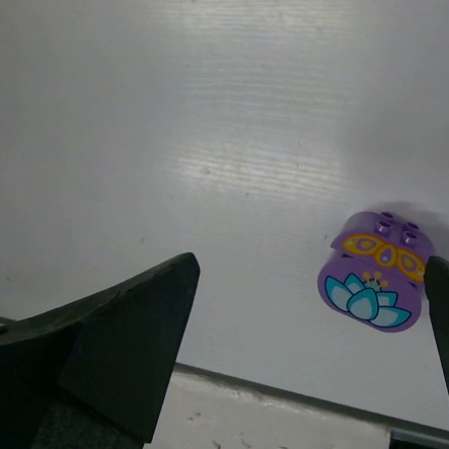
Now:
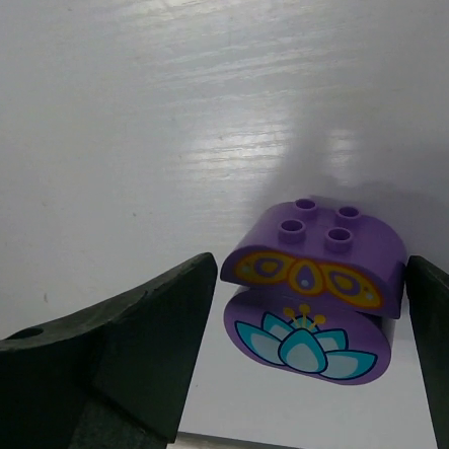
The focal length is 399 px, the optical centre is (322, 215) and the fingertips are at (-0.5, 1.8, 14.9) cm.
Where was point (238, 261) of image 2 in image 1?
[347, 237]
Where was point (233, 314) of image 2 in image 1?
[328, 271]
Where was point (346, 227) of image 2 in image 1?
[414, 233]
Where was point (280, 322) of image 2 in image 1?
[357, 281]
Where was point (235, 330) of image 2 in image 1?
[324, 282]
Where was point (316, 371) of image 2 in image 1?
[368, 319]
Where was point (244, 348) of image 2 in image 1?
[325, 295]
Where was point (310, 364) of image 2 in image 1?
[366, 313]
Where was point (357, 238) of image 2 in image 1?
[419, 240]
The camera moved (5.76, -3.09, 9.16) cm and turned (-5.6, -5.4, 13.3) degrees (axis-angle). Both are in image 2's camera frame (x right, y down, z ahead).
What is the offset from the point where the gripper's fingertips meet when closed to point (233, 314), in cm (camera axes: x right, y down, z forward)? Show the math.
Same point in image 1: (328, 271)
Lens distortion: small
Without the rotation = (328, 271) rotated by (5.6, 5.4, -13.3) degrees = (373, 225)
Disparity in x = 373 - 233 = 140 px
Pixels from centre = 373 - 322 = 51 px
Depth = (focal length × move right - pixels from centre × move ahead) / disparity = (399 × 5.76 - 51 × 9.16) / 140 = (2298.24 - 467.16) / 140 = 1831.08 / 140 = 13.1 cm
Right of the camera = (x - centre x) × depth / focal length = (233 - 322) × 13.1 / 399 = -2.9 cm
Down from the camera = (y - centre y) × depth / focal length = (314 - 215) × 13.1 / 399 = 3.3 cm
From the fingertips = (right, down, depth) - fingertips = (-2.9, 3.3, 13.1) - (-0.5, 1.8, 14.9) = (-2.4, 1.5, -1.8) cm
Between the fingers? maybe
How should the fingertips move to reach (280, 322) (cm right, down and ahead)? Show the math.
Same point in image 1: (357, 281)
Lens distortion: small
Without the rotation = (357, 281) rotated by (5.6, 5.4, -13.3) degrees = (404, 228)
Disparity in x = 404 - 280 = 124 px
Pixels from centre = 404 - 322 = 82 px
Depth = (focal length × move right - pixels from centre × move ahead) / disparity = (399 × 5.76 - 82 × 9.16) / 124 = (2298.24 - 751.12) / 124 = 1547.12 / 124 = 12.5 cm
Right of the camera = (x - centre x) × depth / focal length = (280 - 322) × 12.5 / 399 = -1.3 cm
Down from the camera = (y - centre y) × depth / focal length = (322 - 215) × 12.5 / 399 = 3.4 cm
From the fingertips = (right, down, depth) - fingertips = (-1.3, 3.4, 12.5) - (-0.5, 1.8, 14.9) = (-0.8, 1.6, -2.4) cm
Between the fingers? maybe
